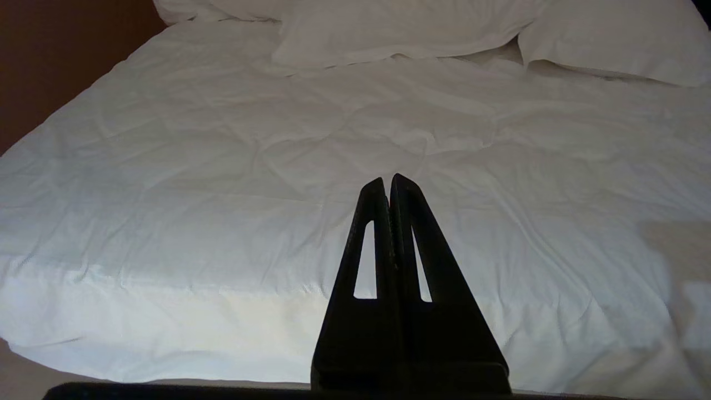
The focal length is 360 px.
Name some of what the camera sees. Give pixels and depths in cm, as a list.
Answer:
- bed (194, 194): 58.2 cm

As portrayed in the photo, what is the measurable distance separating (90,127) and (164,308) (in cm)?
45.3

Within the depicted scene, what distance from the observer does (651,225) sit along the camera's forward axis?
0.509 m

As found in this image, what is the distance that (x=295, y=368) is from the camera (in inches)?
21.04

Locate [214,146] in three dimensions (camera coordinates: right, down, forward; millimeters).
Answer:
(-265, -108, 673)

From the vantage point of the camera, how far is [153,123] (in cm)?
73.1

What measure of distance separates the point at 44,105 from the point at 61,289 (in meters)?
1.452

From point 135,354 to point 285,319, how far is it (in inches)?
11.56

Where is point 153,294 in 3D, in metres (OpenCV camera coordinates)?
(-0.287, 0.127, 0.506)

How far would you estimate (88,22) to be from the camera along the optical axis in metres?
1.667

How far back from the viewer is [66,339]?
0.588 m

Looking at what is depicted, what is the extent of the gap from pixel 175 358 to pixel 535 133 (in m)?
0.742

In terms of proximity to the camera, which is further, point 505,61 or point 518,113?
point 505,61

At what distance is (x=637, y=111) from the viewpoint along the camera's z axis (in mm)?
720

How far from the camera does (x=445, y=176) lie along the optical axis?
59.6 centimetres

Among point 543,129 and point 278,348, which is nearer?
point 278,348

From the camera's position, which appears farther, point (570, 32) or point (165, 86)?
point (165, 86)

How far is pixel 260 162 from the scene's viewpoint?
0.636 metres
